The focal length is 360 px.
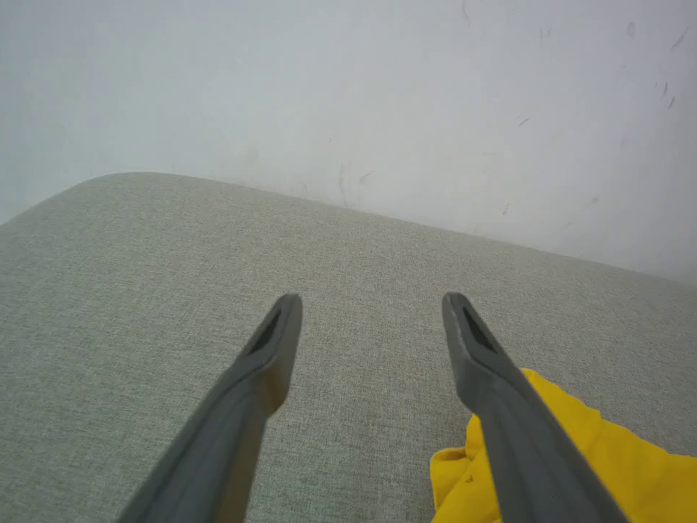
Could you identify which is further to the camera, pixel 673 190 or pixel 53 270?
pixel 673 190

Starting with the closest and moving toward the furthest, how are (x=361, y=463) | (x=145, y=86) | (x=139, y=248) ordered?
(x=361, y=463)
(x=139, y=248)
(x=145, y=86)

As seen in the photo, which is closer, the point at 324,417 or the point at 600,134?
the point at 324,417

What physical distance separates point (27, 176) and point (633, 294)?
0.97 meters

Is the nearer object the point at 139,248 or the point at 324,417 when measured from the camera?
the point at 324,417

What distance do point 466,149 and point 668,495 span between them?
1.478 feet

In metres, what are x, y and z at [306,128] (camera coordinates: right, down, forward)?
(-0.063, -0.200, 0.543)

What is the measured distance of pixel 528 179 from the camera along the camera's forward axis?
0.52m

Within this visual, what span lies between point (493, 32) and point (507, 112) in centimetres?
10.3

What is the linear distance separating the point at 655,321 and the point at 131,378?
0.44 metres

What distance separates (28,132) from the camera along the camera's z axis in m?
0.64

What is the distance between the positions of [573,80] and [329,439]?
0.51m

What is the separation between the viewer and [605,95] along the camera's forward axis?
43.5cm

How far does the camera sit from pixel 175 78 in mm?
537

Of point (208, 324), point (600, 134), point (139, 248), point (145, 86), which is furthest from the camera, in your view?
point (145, 86)

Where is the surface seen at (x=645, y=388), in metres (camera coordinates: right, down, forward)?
(0.221, 0.096, 0.245)

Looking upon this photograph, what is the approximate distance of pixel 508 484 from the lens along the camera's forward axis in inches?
2.41

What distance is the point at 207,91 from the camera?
1.775 ft

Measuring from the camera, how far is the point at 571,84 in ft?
1.44

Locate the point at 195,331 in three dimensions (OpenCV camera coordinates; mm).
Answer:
(-102, 47, 253)

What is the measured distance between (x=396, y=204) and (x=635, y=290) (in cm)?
34.8

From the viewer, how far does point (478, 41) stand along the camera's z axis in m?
0.43

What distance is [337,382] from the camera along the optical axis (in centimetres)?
22.9
